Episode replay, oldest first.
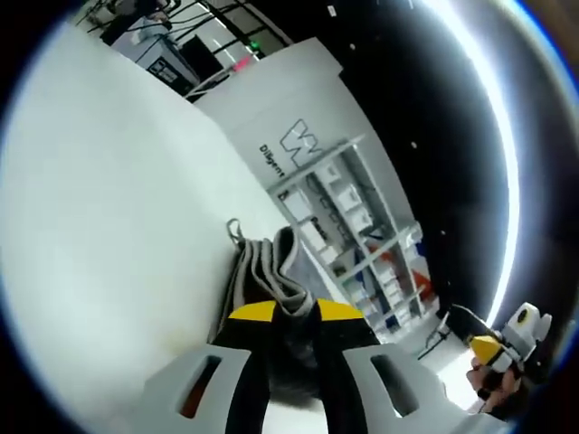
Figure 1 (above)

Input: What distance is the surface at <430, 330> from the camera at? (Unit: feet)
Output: Maybe 12.7 ft.
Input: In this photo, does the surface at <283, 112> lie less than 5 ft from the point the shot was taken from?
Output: No.
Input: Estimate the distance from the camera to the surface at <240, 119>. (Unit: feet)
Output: Close to 9.6 ft.
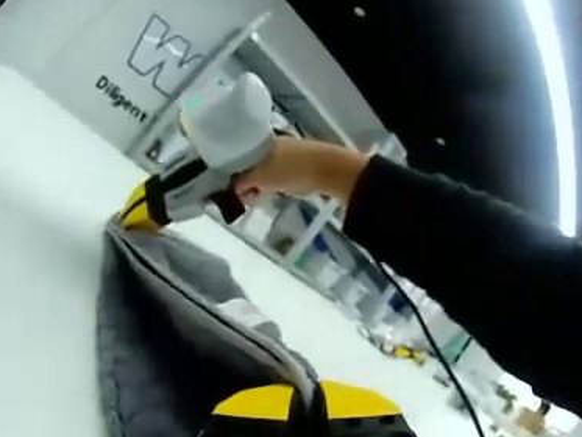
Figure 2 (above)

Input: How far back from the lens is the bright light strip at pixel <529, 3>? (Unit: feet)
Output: Approximately 3.8 ft.
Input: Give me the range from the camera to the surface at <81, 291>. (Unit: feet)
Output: The camera is 0.6 ft from the surface at <81, 291>.
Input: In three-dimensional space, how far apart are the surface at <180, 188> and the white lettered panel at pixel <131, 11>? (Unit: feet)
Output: Approximately 8.7 ft.
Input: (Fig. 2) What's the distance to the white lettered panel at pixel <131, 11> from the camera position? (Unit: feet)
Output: It's roughly 6.7 ft from the lens.
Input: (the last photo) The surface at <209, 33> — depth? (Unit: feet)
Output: Around 8.0 ft.
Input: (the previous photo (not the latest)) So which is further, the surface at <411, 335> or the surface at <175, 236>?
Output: The surface at <411, 335> is more distant.
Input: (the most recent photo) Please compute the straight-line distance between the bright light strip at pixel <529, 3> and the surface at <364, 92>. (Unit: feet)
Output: That's roughly 7.8 ft.
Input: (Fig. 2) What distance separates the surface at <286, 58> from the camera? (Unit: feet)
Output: About 9.4 ft from the camera.
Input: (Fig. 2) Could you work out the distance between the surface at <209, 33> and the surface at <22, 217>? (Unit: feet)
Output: Close to 9.1 ft.
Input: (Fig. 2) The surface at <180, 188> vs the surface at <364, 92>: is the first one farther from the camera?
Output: No.
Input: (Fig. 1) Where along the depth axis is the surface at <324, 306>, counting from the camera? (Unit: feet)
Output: Its depth is about 0.3 ft.
